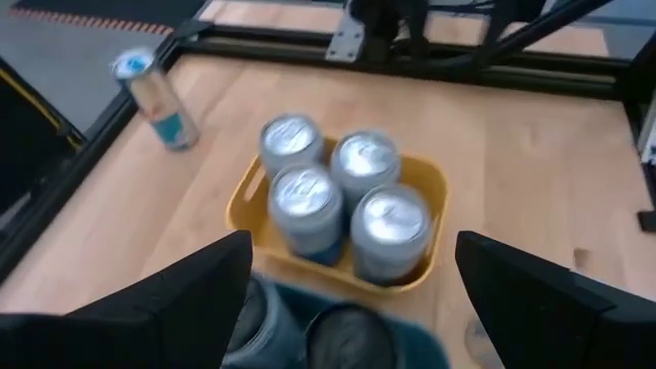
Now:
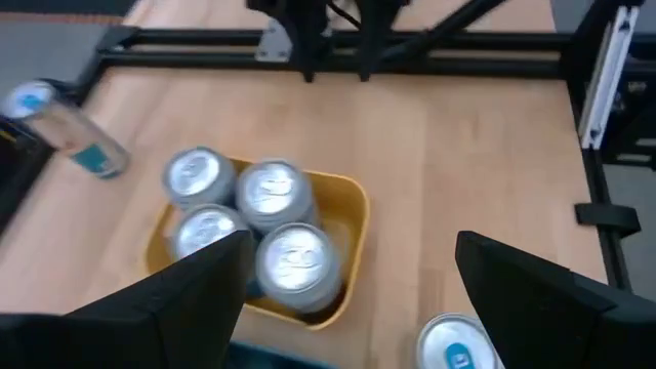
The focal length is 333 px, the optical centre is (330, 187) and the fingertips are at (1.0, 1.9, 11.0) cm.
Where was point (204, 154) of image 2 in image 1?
[300, 120]
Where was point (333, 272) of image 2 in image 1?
[427, 233]
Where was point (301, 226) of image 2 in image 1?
[398, 188]
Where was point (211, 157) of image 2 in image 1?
[306, 124]
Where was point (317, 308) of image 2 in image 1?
[403, 270]
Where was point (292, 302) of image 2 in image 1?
[387, 256]
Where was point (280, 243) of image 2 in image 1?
[378, 200]
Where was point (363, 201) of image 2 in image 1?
[443, 182]
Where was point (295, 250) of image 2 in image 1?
[393, 207]
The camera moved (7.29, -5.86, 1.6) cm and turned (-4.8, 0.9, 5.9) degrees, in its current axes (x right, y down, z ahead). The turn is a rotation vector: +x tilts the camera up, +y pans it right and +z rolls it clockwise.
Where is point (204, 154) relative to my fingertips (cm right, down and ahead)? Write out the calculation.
Same point in image 1: (300, 120)
Lens distortion: small
Corrected for the turn = (300, 120) rotated by (4.8, -0.9, -5.9) degrees = (286, 94)
Disparity in x = 286 − 204 = 82 px
Pixels from centre = 286 − 330 = -44 px
Depth = (focal length × move right − pixels from centre × move ahead) / disparity = (333 × 7.29 − (-44) × 1.6) / 82 = (2427.57 − (-70.4)) / 82 = 2497.97 / 82 = 30.5 cm
Right of the camera = (x − centre x) × depth / focal length = (204 − 330) × 30.5 / 333 = -11.5 cm
Down from the camera = (y − centre y) × depth / focal length = (154 − 187) × 30.5 / 333 = -3.0 cm
From the fingertips = (right, down, depth) − fingertips = (-11.5, -3.0, 30.5) − (1.0, 1.9, 11.0) = (-12.5, -4.9, 19.5) cm
Would closing now pinch that exact spot? no
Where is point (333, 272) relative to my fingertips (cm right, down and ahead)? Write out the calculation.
Same point in image 1: (427, 233)
Lens distortion: small
Corrected for the turn = (427, 233) rotated by (4.8, -0.9, -5.9) degrees = (423, 195)
Disparity in x = 423 − 333 = 90 px
Pixels from centre = 423 − 330 = 93 px
Depth = (focal length × move right − pixels from centre × move ahead) / disparity = (333 × 7.29 − 93 × 1.6) / 90 = (2427.57 − 148.8) / 90 = 2278.77 / 90 = 25.3 cm
Right of the camera = (x − centre x) × depth / focal length = (333 − 330) × 25.3 / 333 = 0.2 cm
Down from the camera = (y − centre y) × depth / focal length = (272 − 187) × 25.3 / 333 = 6.5 cm
From the fingertips = (right, down, depth) − fingertips = (0.2, 6.5, 25.3) − (1.0, 1.9, 11.0) = (-0.8, 4.6, 14.3) cm
Would closing now pinch that exact spot? no
